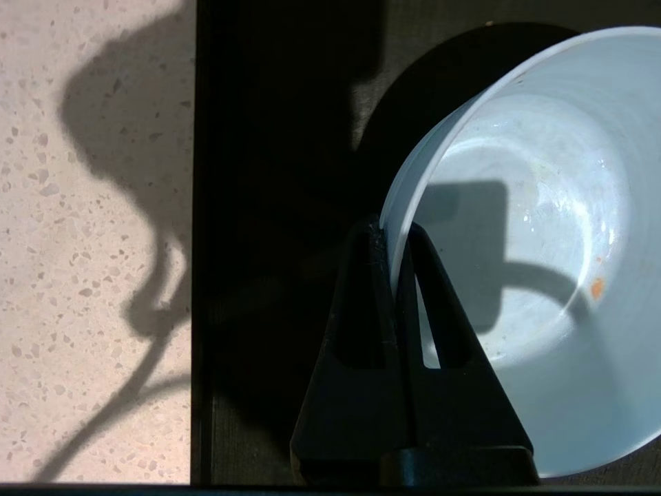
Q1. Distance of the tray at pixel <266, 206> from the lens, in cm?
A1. 17.0 cm

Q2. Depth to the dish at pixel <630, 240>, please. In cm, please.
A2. 15.6 cm

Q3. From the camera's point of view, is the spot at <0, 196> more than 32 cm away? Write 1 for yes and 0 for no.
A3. 0

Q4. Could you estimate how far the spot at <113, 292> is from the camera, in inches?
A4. 7.2 in

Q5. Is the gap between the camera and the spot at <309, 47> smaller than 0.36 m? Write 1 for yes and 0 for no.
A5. 1

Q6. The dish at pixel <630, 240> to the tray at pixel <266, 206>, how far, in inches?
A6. 5.2 in

